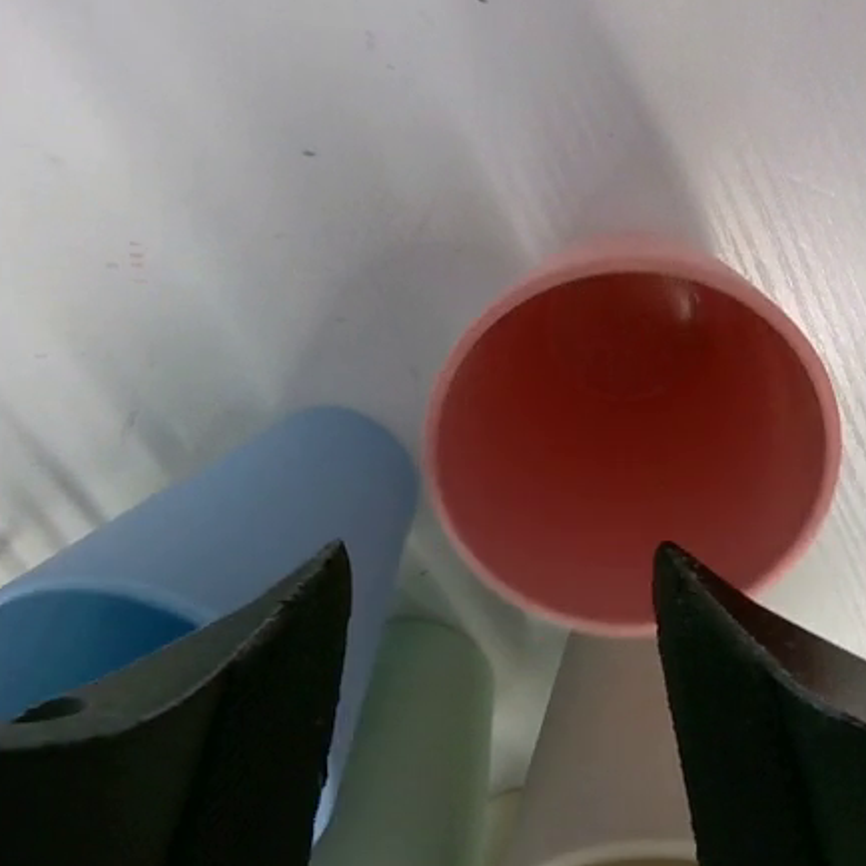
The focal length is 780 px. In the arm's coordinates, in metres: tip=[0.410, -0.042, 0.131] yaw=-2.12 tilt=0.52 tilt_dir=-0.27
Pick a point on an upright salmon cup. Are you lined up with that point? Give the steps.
Upright salmon cup: pixel (631, 435)
Going straight down, the gripper lands at: (527, 471)
Gap right in the image ≈ 0.025 m
Gap up in the image ≈ -0.007 m (measured in the arm's xy plane; from this camera angle, the point appears above the landing spot)
Image right, in the arm's axes = (cos(yaw), sin(yaw)) = (cos(-2.12), sin(-2.12)) = (-0.522, -0.853)
Image up, in the arm's axes = (-sin(yaw), cos(yaw)) = (0.853, -0.522)
Move = gap right × image right + gap up × image up = 0.025 × (-0.522, -0.853) + (-0.007) × (0.853, -0.522) = (-0.019, -0.018) m
Goal = tip + move = (0.410, -0.042) + (-0.019, -0.018) = (0.391, -0.060) m
Length of the move = √((-0.019)² + (-0.018)²) = 0.026 m
Lined up (within 0.02 m)? 0.026 ≥ 0.02, so no
